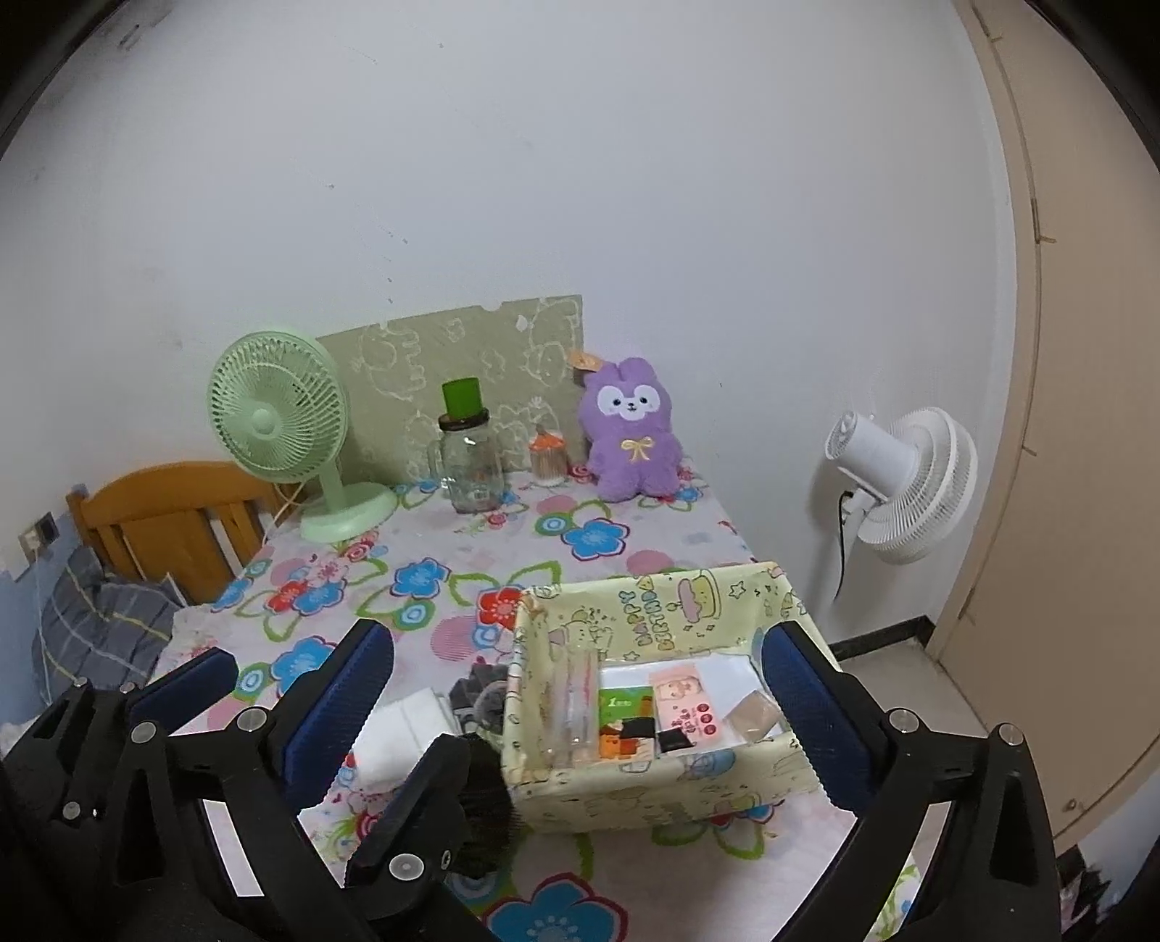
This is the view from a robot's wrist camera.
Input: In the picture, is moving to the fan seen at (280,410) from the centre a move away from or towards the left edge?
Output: Towards.
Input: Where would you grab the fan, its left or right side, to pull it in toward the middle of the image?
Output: Right.
